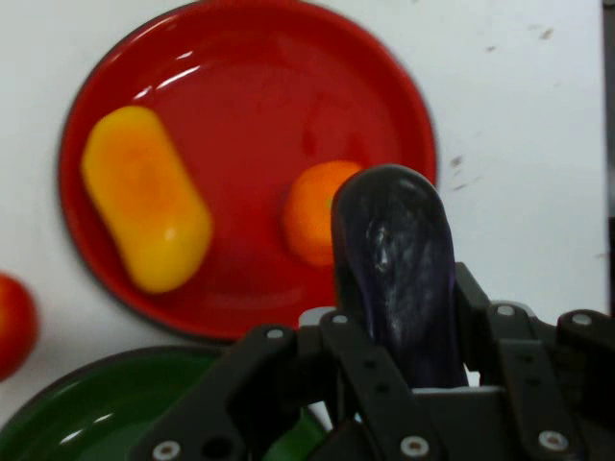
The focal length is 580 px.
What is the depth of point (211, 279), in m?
0.372
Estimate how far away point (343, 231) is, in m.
0.182
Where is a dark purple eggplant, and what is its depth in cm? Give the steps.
Pixel: (394, 254)
Endpoints: (337, 284), (453, 272)
Span in the image = √((453 - 337)² + (284 - 272)²) = 117 px
Physical span ≈ 3.6 cm
Distance = focal length × physical span / span in the image = 580 × 3.6 / 117 = 17.8 cm
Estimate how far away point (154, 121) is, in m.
0.367
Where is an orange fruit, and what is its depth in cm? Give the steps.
Pixel: (306, 218)
Endpoints: (301, 257), (330, 161)
Span in the image = √((330 - 301)² + (257 - 161)²) = 100 px
Physical span ≈ 6.1 cm
Distance = focal length × physical span / span in the image = 580 × 6.1 / 100 = 35.4 cm
